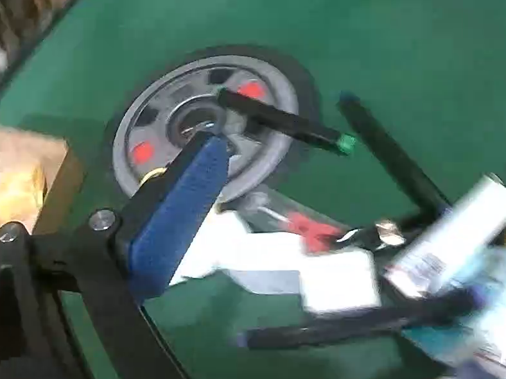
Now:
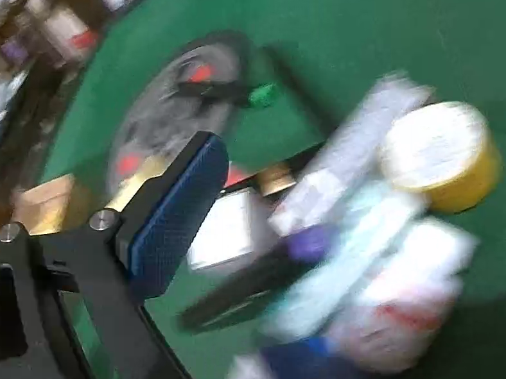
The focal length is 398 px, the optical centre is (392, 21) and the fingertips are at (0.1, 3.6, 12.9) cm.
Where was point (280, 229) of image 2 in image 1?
[402, 289]
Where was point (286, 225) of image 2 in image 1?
[409, 287]
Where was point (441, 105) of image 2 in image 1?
out of view
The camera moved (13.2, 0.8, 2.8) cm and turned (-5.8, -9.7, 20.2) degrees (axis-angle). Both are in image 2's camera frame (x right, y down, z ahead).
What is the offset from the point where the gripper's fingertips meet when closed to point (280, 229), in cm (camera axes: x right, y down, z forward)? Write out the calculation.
Same point in image 1: (402, 289)
Lens distortion: too large to triangulate
Estimated depth ≈ 15.4 cm
Right of the camera ≈ -5.0 cm
Down from the camera ≈ 9.2 cm
From the fingertips = (right, down, depth) − fingertips = (-5.0, 9.2, 15.4) − (0.1, 3.6, 12.9) = (-5.1, 5.6, 2.5) cm
Between the fingers? no
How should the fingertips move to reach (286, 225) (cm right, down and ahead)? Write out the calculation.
Same point in image 1: (409, 287)
Lens distortion: too large to triangulate
Estimated depth ≈ 15.5 cm
Right of the camera ≈ -4.7 cm
Down from the camera ≈ 9.0 cm
From the fingertips = (right, down, depth) − fingertips = (-4.7, 9.0, 15.5) − (0.1, 3.6, 12.9) = (-4.8, 5.4, 2.6) cm
Between the fingers? no
